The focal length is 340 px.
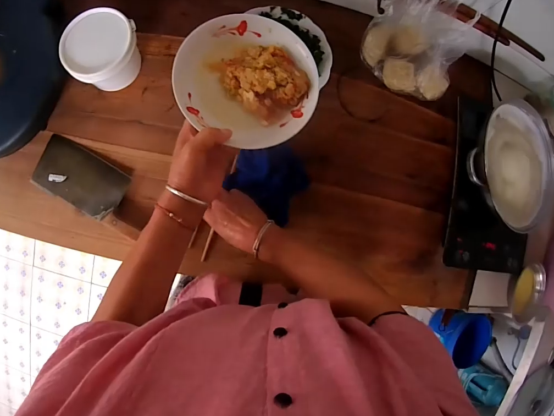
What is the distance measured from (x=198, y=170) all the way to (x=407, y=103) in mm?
494

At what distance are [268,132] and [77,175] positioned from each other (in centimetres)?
37.1

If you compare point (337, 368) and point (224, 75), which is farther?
point (224, 75)

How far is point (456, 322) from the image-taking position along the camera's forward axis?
1424 millimetres

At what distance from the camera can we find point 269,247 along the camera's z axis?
1.581 feet

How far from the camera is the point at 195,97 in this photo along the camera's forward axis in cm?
41.2

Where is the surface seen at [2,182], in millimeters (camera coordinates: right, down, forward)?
(-555, -47, 526)

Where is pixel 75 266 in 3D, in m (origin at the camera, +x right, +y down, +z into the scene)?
(-0.869, 0.269, 1.278)

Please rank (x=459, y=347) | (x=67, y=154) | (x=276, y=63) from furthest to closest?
(x=459, y=347), (x=67, y=154), (x=276, y=63)

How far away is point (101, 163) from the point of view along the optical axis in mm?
550

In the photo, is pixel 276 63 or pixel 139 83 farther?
pixel 139 83

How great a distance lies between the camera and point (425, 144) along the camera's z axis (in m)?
0.678

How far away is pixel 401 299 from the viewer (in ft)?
2.211

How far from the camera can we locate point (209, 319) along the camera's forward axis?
1.083 ft

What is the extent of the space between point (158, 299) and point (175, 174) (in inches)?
6.10

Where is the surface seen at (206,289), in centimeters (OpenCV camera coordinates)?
(-10.7, 12.7, 50.9)

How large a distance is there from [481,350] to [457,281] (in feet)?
4.435

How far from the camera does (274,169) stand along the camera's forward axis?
0.569 meters

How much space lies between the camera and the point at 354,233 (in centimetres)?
64.2

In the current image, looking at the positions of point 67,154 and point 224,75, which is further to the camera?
point 67,154

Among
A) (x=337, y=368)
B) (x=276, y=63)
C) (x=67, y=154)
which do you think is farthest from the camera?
(x=67, y=154)

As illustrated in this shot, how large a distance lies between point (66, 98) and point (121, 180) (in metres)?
0.209

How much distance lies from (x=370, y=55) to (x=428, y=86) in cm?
13.7
